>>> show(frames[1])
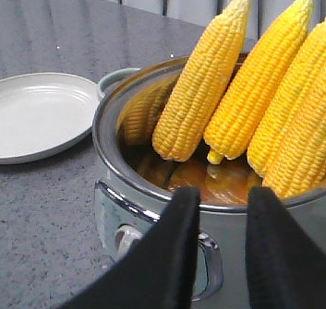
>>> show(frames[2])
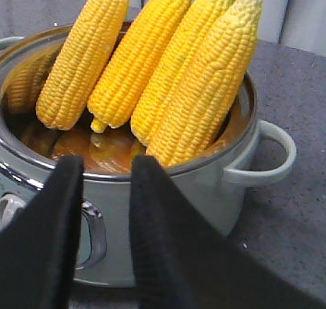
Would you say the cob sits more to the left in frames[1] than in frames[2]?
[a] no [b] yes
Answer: a
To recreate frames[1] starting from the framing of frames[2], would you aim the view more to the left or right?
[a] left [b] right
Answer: a
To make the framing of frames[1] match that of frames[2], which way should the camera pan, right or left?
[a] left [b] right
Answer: b
